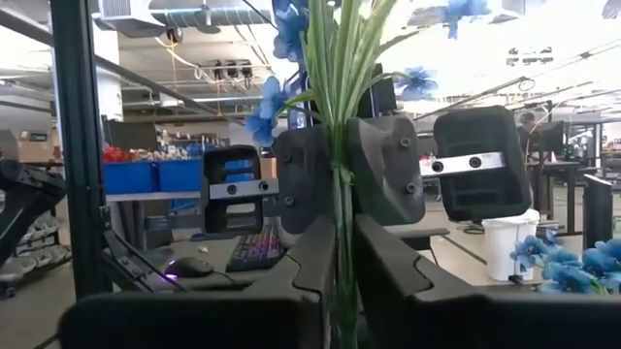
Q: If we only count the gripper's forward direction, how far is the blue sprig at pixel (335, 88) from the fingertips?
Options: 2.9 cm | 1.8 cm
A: 2.9 cm
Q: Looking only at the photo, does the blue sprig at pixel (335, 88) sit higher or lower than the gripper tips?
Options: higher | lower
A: higher
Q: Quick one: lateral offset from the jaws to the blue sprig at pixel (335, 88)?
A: Left: 0.3 cm.
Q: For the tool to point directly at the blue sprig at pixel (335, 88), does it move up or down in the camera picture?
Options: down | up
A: up
